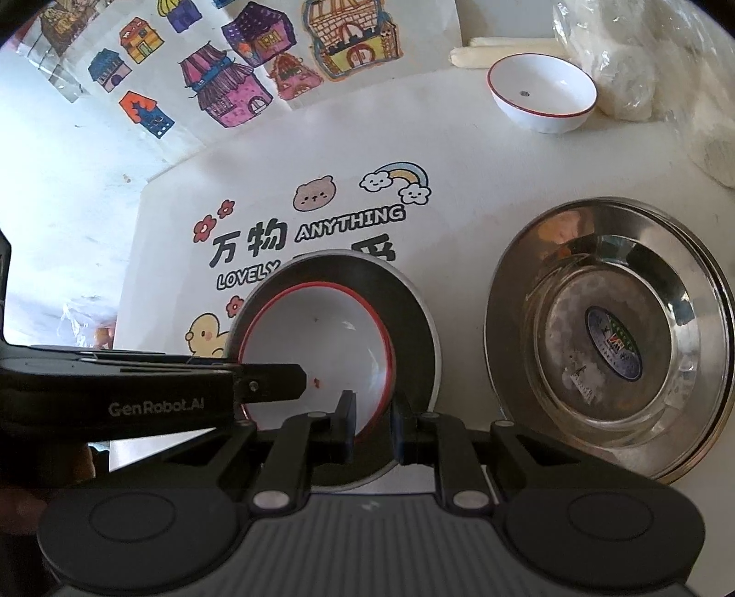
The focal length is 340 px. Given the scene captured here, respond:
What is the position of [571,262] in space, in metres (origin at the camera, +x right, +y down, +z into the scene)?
(0.115, -0.033, 0.169)

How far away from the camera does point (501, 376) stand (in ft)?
0.503

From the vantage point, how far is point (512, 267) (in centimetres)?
16.6

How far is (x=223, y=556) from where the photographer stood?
38 millimetres

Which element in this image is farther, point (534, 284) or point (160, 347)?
point (160, 347)

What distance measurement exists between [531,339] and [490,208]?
0.095 meters

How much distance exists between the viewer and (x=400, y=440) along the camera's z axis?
0.308ft

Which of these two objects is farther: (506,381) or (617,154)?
(617,154)

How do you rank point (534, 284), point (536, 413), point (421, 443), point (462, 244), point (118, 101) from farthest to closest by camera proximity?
point (118, 101) → point (462, 244) → point (534, 284) → point (536, 413) → point (421, 443)

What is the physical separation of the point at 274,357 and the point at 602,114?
31.2 cm

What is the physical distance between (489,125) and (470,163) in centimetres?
4.5

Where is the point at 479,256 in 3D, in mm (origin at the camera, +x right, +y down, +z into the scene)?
(68, -40, 206)

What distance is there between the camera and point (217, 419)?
10.0 cm

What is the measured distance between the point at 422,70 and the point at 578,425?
1.060 feet

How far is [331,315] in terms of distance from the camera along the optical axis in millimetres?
167

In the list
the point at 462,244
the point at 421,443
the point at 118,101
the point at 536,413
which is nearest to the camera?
the point at 421,443

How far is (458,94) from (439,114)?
3.1cm

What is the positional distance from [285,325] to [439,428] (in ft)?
0.343

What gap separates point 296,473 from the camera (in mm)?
64

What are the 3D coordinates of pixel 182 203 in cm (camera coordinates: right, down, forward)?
(-21.6, -13.2, 32.8)

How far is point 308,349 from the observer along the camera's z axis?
172 mm

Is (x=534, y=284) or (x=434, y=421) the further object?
(x=534, y=284)

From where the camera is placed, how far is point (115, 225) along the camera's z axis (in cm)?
45.0
